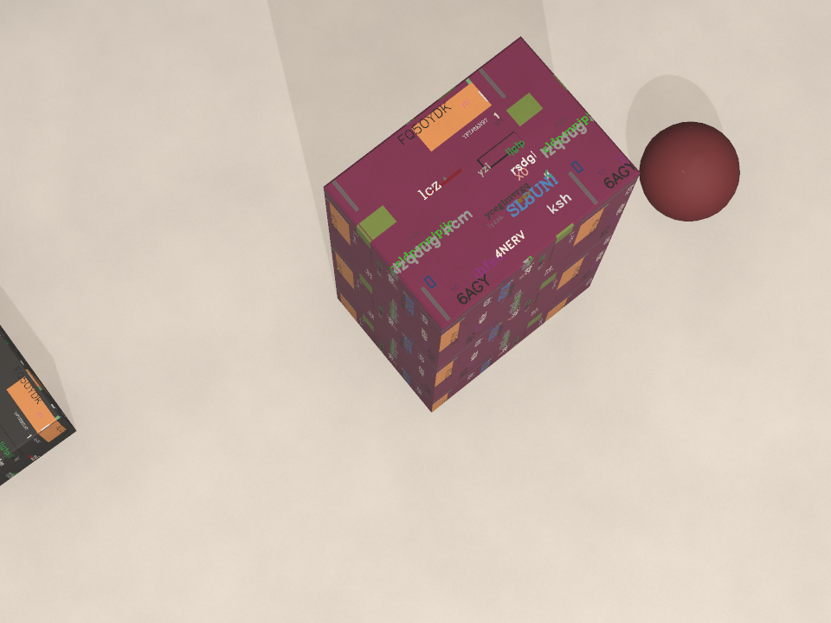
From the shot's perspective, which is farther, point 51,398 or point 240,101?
point 240,101

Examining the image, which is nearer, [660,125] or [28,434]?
[28,434]

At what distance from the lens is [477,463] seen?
0.743 metres

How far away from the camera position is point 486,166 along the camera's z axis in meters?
0.604

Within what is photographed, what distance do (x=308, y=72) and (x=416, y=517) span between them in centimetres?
20.5

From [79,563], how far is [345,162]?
0.208 meters

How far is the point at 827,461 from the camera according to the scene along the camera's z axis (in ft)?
2.444

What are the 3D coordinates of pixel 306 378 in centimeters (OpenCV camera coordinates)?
(-4.7, 2.9, 75.0)

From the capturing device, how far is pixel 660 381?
2.467ft

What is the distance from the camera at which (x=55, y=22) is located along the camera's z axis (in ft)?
2.581

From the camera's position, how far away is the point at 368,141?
0.775 meters

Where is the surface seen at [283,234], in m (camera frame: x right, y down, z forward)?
(-0.058, -0.033, 0.765)

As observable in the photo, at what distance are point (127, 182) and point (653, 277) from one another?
23.4 cm

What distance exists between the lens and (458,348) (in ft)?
2.132

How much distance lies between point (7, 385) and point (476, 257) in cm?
22.5

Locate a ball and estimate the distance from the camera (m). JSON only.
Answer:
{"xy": [689, 171], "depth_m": 0.730}

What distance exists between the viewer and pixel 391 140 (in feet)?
1.986
